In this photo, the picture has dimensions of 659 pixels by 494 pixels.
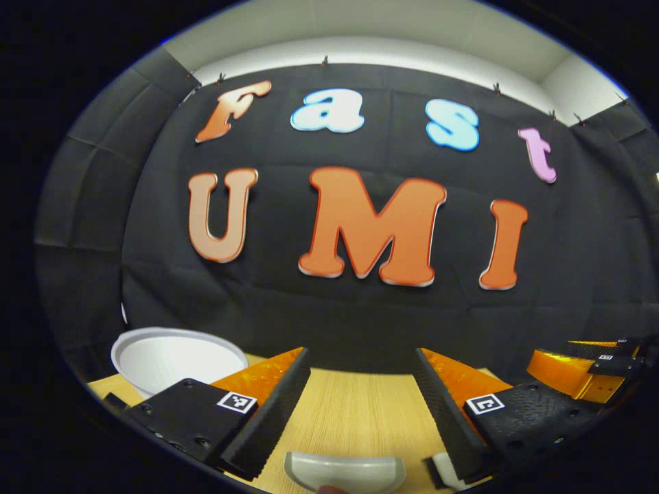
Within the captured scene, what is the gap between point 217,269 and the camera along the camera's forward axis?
54.4 centimetres

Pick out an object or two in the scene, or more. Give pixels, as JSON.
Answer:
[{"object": "white garbage bin", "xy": [176, 353]}, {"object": "dustpan", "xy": [344, 472]}]

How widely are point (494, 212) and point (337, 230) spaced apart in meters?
0.38

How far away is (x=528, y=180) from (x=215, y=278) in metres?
0.91

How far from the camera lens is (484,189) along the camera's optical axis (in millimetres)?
397

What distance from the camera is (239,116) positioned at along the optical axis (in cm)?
49.9

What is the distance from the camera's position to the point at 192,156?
1.753 feet

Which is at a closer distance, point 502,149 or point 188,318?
point 502,149

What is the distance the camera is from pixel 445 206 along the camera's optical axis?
0.42 meters

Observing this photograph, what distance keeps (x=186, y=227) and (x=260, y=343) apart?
438 millimetres

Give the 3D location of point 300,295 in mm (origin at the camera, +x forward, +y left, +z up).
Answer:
(509, 72, -131)

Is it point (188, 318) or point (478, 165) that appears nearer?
point (478, 165)

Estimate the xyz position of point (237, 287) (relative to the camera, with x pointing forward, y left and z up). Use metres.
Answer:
(0.538, 0.251, -0.119)

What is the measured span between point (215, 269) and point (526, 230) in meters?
0.84

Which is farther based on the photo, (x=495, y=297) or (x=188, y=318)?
(x=188, y=318)

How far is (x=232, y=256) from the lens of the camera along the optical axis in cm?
52.2

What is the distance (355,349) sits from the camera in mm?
502

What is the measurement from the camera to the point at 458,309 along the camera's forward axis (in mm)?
434
